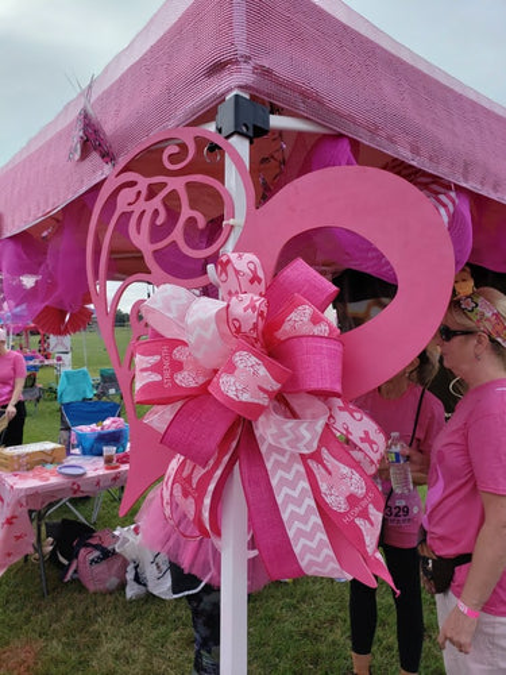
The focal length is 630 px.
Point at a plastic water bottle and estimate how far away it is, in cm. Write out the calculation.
Pixel: (398, 465)
Edge pixels: (393, 431), (404, 493)
Span in pixels = √((404 - 393)² + (493 - 431)²) = 63 px
Actual span ≈ 19.5 cm
Distance from the camera = focal length · actual span / span in pixels = 630 · 19.5 / 63 = 195.0 cm
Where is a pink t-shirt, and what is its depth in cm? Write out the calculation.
Pixel: (421, 442)
Edge pixels: (404, 547), (410, 386)
Span in pixels = √((410 - 404)² + (547 - 386)²) = 161 px
Actual span ≈ 51.9 cm
Distance from the camera = focal length · actual span / span in pixels = 630 · 51.9 / 161 = 203.1 cm
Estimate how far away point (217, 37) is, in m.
1.27
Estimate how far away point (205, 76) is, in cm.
129.6
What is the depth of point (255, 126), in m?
1.28
